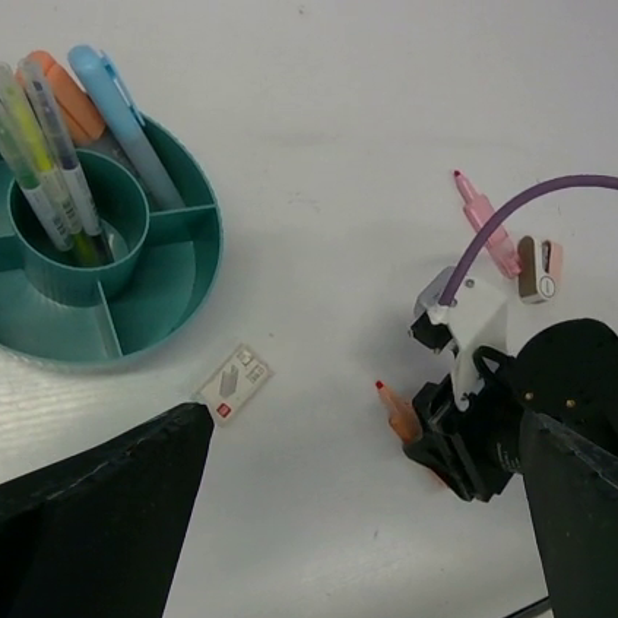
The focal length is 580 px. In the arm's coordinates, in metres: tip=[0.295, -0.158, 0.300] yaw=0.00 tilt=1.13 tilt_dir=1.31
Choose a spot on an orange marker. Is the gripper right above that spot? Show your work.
Orange marker: at (402, 417)
Going straight down, the gripper lands at: (175, 443)
Offset right in the picture ≈ 0.177 m
Offset up in the picture ≈ 0.026 m
Picture right, in the arm's axes = (cos(yaw), sin(yaw)) = (cos(0.00), sin(0.00)) = (1.000, 0.000)
Picture up, in the arm's axes = (-sin(yaw), cos(yaw)) = (0.000, 1.000)
Move = offset right * picture right + offset up * picture up = 0.177 * (1.000, 0.000) + 0.026 * (0.000, 1.000) = (0.177, 0.026) m
New position = tip + move = (0.295, -0.158) + (0.177, 0.026) = (0.472, -0.132) m
Distance to move = sqrt(0.177^2 + 0.026^2) = 0.179 m
Lined up (within 0.02 m)? 0.179 >= 0.02, so no
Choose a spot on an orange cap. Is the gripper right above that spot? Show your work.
Orange cap: at (84, 120)
Going straight down, the gripper lands at: (175, 443)
Offset right in the picture ≈ -0.076 m
Offset up in the picture ≈ 0.162 m
Picture right, in the arm's axes = (cos(yaw), sin(yaw)) = (cos(0.00), sin(0.00)) = (1.000, 0.000)
Picture up, in the arm's axes = (-sin(yaw), cos(yaw)) = (0.000, 1.000)
Move = offset right * picture right + offset up * picture up = -0.076 * (1.000, 0.000) + 0.162 * (0.000, 1.000) = (-0.076, 0.162) m
New position = tip + move = (0.295, -0.158) + (-0.076, 0.162) = (0.219, 0.004) m
Distance to move = sqrt((-0.076)^2 + 0.162^2) = 0.179 m
Lined up (within 0.02 m)? 0.179 >= 0.02, so no
